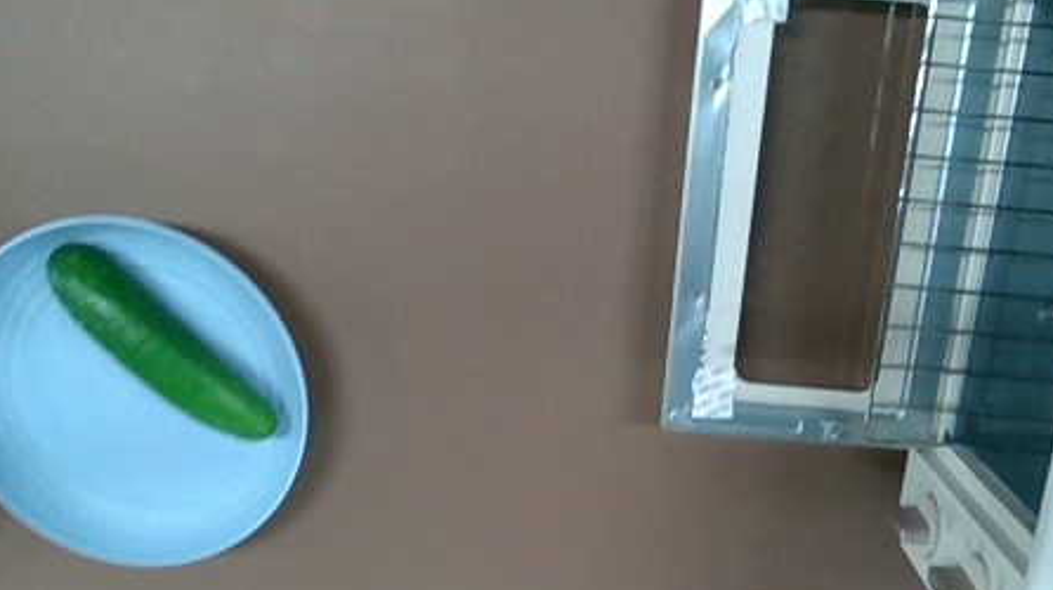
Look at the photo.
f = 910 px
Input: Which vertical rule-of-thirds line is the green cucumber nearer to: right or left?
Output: Left.
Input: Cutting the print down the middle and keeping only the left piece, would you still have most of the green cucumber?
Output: Yes.
